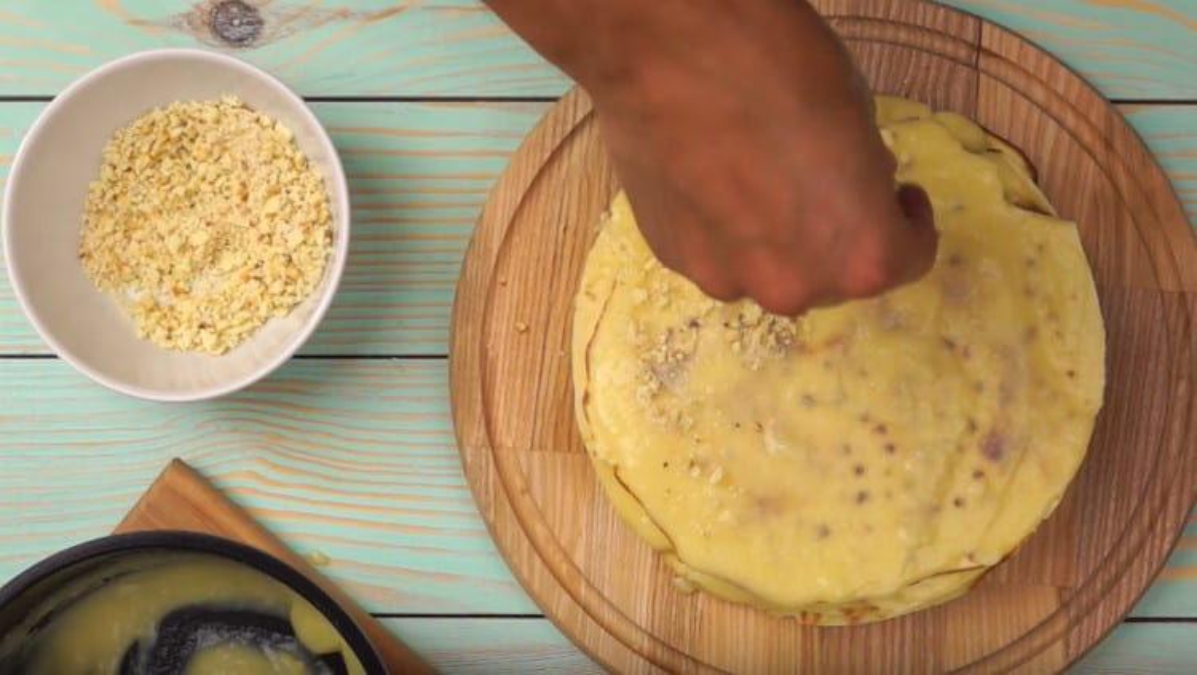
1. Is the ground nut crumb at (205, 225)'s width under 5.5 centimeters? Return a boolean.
False
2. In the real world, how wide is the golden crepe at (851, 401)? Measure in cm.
21.4 centimeters
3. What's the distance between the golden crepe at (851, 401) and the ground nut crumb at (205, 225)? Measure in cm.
30.0 centimeters
